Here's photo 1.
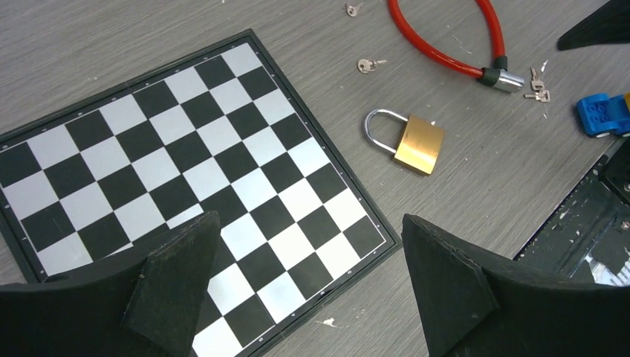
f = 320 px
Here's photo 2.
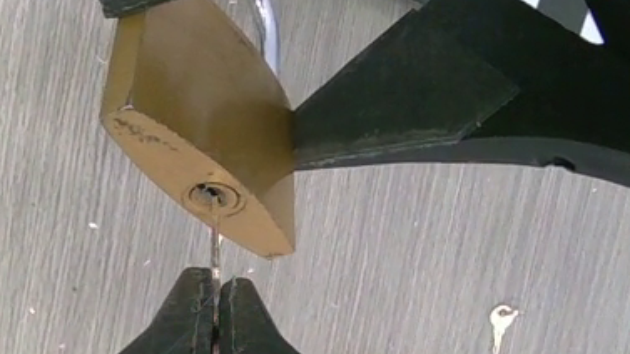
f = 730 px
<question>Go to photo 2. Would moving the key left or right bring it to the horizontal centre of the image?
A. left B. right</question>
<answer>A.</answer>
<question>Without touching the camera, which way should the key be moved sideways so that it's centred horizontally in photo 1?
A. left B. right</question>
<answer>A.</answer>
